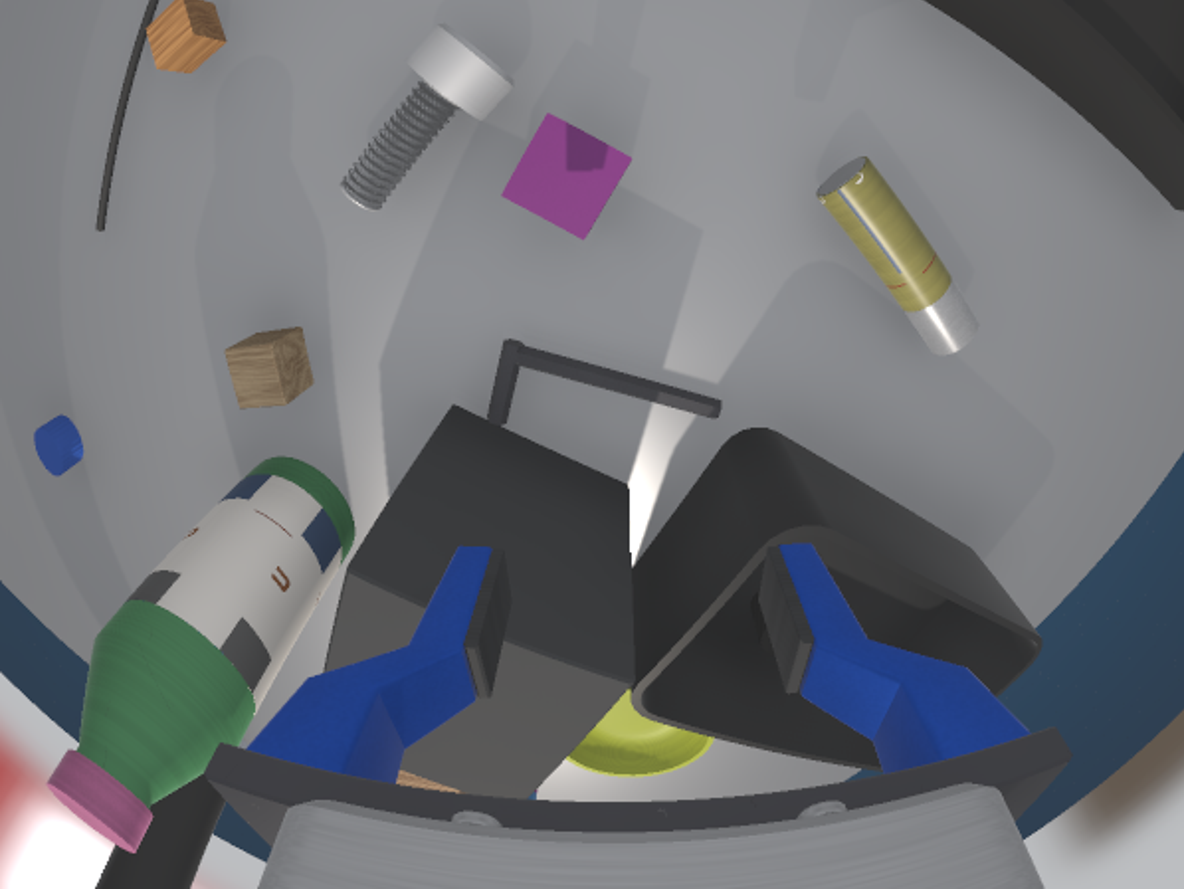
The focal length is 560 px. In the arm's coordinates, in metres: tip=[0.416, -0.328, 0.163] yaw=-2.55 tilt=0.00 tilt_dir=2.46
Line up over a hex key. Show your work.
Hex key: at (591, 377)
Where the gripper would land: (628, 391)
Gap right in the picture ≈ -0.012 m
Gap up in the picture ≈ 0.006 m
Picture right, in the arm's axes = (cos(yaw), sin(yaw)) = (cos(-2.55), sin(-2.55)) = (-0.830, -0.558)
Picture up, in the arm's axes = (-sin(yaw), cos(yaw)) = (0.558, -0.830)
Move = gap right * picture right + gap up * picture up = -0.012 * (-0.830, -0.558) + 0.006 * (0.558, -0.830) = (0.013, 0.002) m
Target = tip + move = (0.416, -0.328) + (0.013, 0.002) = (0.429, -0.326) m
Distance to move = sqrt(0.013^2 + 0.002^2) = 0.013 m
Lined up already (within 0.02 m)? 0.013 < 0.02, so yes
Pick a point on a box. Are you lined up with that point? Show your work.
Box: at (551, 585)
Where the gripper would land: (628, 391)
Gap right in the picture ≈ -0.020 m
Gap up in the picture ≈ -0.028 m
Picture right, in the arm's axes = (cos(yaw), sin(yaw)) = (cos(-2.55), sin(-2.55)) = (-0.830, -0.558)
Picture up, in the arm's axes = (-sin(yaw), cos(yaw)) = (0.558, -0.830)
Move = gap right * picture right + gap up * picture up = -0.020 * (-0.830, -0.558) + (-0.028) * (0.558, -0.830) = (0.001, 0.034) m
Target = tip + move = (0.416, -0.328) + (0.001, 0.034) = (0.417, -0.294) m
Distance to move = sqrt(0.001^2 + 0.034^2) = 0.034 m
Lined up (within 0.02 m)? 0.034 >= 0.02, so no
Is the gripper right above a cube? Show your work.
Cube: at (567, 177)
Where the gripper would land: (628, 391)
Gap right in the picture ≈ -0.016 m
Gap up in the picture ≈ 0.069 m
Picture right, in the arm's axes = (cos(yaw), sin(yaw)) = (cos(-2.55), sin(-2.55)) = (-0.830, -0.558)
Picture up, in the arm's axes = (-sin(yaw), cos(yaw)) = (0.558, -0.830)
Move = gap right * picture right + gap up * picture up = -0.016 * (-0.830, -0.558) + 0.069 * (0.558, -0.830) = (0.052, -0.048) m
Target = tip + move = (0.416, -0.328) + (0.052, -0.048) = (0.468, -0.376) m
Distance to move = sqrt(0.052^2 + (-0.048)^2) = 0.071 m
Lined up (within 0.02 m)? 0.071 >= 0.02, so no
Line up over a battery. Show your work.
Battery: at (899, 254)
Where the gripper would land: (628, 391)
Gap right in the picture ≈ 0.083 m
Gap up in the picture ≈ 0.052 m
Picture right, in the arm's axes = (cos(yaw), sin(yaw)) = (cos(-2.55), sin(-2.55)) = (-0.830, -0.558)
Picture up, in the arm's axes = (-sin(yaw), cos(yaw)) = (0.558, -0.830)
Move = gap right * picture right + gap up * picture up = 0.083 * (-0.830, -0.558) + 0.052 * (0.558, -0.830) = (-0.040, -0.089) m
Target = tip + move = (0.416, -0.328) + (-0.040, -0.089) = (0.376, -0.417) m
Distance to move = sqrt((-0.040)^2 + (-0.089)^2) = 0.098 m
Lined up already (within 0.02 m)? 0.098 >= 0.02, so no
